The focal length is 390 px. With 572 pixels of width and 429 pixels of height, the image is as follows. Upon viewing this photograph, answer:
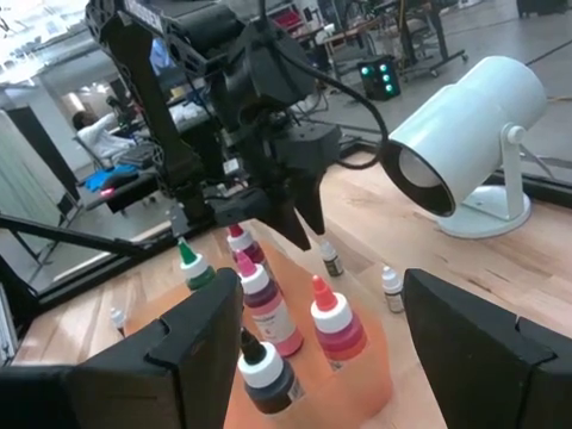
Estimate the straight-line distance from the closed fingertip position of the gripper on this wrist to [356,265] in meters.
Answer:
0.38

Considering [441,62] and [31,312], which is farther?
[441,62]

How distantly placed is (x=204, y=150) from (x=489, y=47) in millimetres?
4165

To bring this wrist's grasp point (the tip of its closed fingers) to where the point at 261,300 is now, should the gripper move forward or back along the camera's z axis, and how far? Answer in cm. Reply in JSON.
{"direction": "forward", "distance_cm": 24.6}

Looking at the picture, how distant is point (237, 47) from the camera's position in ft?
1.15

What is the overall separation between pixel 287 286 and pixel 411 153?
218 mm

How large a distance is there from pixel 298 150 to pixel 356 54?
4.39 metres

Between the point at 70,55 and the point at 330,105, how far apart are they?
2971 millimetres

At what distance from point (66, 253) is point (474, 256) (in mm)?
3537

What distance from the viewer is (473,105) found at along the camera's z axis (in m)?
0.38

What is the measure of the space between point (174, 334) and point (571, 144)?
265.2 centimetres

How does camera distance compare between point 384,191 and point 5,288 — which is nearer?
point 384,191

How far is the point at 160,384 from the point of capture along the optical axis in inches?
2.09

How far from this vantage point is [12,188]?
12.458 ft

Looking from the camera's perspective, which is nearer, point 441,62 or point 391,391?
point 391,391

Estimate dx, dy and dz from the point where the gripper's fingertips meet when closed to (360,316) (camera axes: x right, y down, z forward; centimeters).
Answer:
(4.6, 5.8, 18.3)

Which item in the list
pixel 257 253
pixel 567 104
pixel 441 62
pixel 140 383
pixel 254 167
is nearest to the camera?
pixel 140 383

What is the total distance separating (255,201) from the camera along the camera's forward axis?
1.247ft

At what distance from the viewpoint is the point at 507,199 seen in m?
0.41

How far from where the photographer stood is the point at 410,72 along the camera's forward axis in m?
4.31

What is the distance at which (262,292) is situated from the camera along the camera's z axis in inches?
13.95

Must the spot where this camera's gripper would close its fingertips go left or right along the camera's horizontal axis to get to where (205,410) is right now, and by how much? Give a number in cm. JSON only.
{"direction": "left", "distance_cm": 2.6}

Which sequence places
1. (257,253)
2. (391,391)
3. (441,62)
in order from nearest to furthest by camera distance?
(391,391) → (257,253) → (441,62)

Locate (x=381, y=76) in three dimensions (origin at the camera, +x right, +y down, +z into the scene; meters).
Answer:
(0.988, -1.415, 3.972)

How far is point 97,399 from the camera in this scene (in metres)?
0.04

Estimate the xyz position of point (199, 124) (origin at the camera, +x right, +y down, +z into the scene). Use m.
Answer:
(-0.278, -0.290, 1.248)

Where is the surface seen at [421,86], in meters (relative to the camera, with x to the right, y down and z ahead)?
(1.356, -1.283, 3.862)
